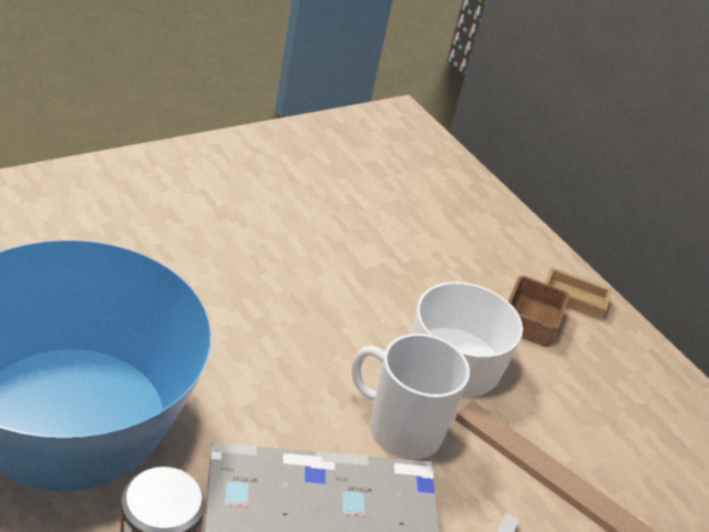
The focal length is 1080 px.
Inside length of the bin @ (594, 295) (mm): 71
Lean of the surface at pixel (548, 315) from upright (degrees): 90
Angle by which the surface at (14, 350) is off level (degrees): 70
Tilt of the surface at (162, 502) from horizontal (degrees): 0
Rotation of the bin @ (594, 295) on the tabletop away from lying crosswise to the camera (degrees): 20
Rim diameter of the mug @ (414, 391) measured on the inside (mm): 81
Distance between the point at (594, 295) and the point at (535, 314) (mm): 97
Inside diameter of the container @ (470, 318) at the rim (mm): 113
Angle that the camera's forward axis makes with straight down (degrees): 51
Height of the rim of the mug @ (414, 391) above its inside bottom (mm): 93
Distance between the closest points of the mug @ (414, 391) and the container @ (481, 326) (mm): 26
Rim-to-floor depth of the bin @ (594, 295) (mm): 14
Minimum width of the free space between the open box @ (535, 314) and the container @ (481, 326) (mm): 31
